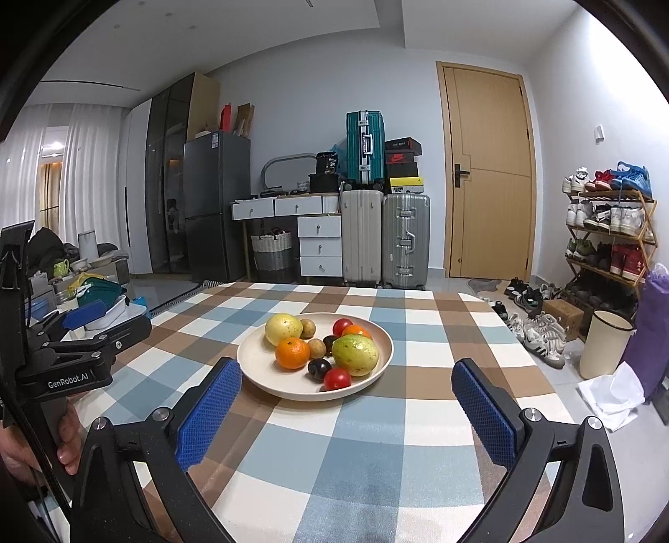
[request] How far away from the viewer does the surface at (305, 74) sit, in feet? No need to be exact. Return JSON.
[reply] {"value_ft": 6}
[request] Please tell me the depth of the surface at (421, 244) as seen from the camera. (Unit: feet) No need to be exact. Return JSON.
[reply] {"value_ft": 5}
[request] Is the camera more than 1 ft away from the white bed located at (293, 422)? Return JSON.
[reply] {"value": null}
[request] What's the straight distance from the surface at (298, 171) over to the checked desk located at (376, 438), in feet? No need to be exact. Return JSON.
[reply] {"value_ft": 7}
